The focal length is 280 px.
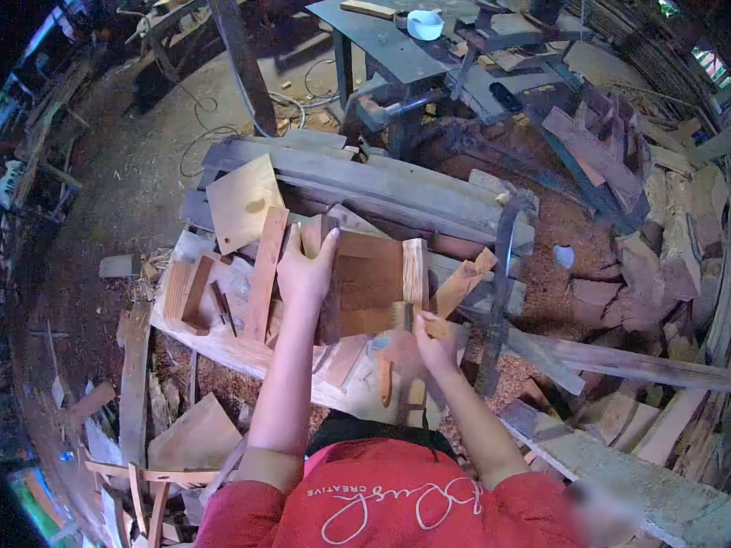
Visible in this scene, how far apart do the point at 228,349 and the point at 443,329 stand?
526 millimetres

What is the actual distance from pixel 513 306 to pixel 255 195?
0.677m

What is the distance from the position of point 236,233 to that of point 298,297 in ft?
1.256

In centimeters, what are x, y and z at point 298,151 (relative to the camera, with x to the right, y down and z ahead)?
(-18.6, -33.2, 69.9)

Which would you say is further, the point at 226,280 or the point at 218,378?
the point at 218,378

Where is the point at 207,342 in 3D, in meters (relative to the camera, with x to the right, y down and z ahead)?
(-0.416, 0.174, 0.630)

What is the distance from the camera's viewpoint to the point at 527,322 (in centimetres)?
124.8

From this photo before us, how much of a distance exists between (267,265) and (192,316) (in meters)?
0.268

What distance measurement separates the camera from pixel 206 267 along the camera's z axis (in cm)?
65.6

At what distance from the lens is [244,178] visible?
2.080 feet

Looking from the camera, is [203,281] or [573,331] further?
[573,331]

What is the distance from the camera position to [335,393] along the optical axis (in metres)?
0.612

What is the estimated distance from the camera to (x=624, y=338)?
985mm

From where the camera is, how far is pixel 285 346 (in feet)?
1.029

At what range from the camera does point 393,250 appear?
58.5 cm

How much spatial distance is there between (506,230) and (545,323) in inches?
36.91

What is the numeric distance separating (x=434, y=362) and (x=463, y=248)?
0.402 m

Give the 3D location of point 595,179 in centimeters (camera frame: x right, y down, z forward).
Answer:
(65.8, -28.5, 57.4)

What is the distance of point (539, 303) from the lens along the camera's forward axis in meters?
1.261

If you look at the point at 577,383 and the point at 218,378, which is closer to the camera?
the point at 577,383

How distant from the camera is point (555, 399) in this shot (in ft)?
3.426
